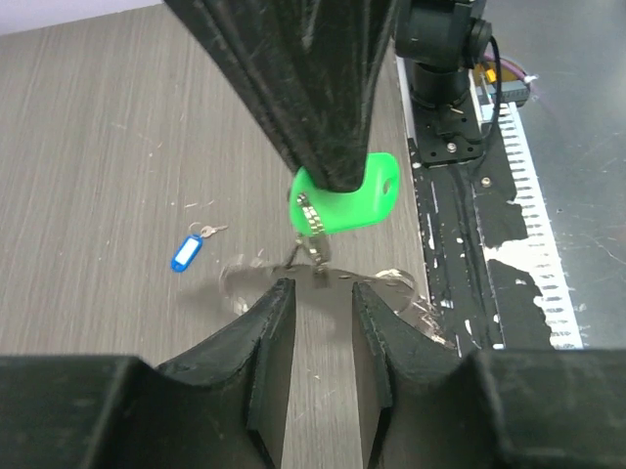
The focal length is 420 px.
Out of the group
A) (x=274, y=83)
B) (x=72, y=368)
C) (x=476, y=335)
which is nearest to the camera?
(x=72, y=368)

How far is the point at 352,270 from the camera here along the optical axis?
444mm

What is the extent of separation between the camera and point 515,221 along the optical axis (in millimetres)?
424

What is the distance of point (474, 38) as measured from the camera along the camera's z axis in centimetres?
38.0

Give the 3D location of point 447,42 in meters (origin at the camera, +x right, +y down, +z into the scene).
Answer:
(0.124, -0.176, 0.382)

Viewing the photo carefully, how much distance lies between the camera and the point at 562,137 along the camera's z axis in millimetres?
452

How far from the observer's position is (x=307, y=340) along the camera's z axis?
0.425 m

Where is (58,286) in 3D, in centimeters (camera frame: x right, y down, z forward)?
(-30.5, 6.3, 51.4)

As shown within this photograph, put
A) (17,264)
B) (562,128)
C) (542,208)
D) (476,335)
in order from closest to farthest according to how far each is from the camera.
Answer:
(476,335) < (542,208) < (562,128) < (17,264)

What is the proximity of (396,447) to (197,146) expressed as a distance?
541mm

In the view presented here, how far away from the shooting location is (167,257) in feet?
1.635

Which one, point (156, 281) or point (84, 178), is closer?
point (156, 281)

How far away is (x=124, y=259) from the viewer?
510 mm

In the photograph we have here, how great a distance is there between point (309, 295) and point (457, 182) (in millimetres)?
202

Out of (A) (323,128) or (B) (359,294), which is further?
(B) (359,294)

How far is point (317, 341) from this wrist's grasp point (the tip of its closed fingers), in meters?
0.288

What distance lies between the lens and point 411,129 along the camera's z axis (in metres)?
0.496

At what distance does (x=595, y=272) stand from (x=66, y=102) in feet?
2.378

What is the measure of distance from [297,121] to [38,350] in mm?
522

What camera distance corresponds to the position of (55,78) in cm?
66.9

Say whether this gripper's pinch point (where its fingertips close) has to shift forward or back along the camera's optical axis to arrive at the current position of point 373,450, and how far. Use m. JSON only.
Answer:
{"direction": "back", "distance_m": 0.064}

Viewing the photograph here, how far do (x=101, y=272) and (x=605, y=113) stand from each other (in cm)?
60.5

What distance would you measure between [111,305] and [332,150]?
46.7 cm

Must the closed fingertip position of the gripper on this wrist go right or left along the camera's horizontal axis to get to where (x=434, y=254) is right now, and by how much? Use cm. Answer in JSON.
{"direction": "right", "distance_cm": 12.3}

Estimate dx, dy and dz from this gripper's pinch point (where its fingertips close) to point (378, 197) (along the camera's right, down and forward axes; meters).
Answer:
(0.016, -0.030, -0.025)

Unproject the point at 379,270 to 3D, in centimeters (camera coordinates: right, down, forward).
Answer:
(6.9, 3.7, 43.8)

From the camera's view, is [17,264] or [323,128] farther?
[17,264]
